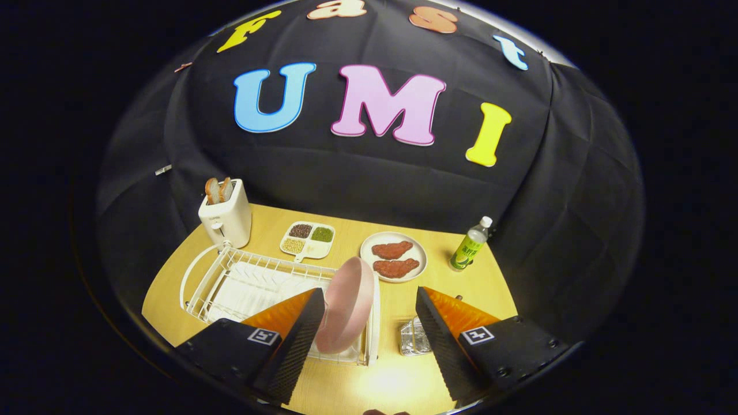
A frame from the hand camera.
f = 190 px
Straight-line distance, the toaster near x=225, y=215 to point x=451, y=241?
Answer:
28.4 in
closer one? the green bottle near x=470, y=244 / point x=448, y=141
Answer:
the green bottle near x=470, y=244
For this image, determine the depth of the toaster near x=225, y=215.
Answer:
15.4 in
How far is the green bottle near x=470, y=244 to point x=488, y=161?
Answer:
18.0 in
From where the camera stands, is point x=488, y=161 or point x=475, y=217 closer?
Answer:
point x=488, y=161
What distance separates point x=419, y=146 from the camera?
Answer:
24.1 in
